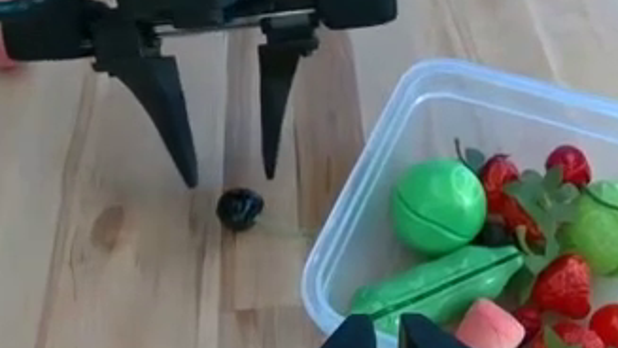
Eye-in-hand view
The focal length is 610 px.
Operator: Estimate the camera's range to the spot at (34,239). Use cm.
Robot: 38.7
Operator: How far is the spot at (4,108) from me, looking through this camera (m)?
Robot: 0.465
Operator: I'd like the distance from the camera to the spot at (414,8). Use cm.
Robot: 52.6
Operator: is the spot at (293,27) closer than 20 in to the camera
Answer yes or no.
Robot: Yes
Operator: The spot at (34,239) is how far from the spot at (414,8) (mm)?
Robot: 346
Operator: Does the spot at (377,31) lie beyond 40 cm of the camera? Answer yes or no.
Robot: Yes
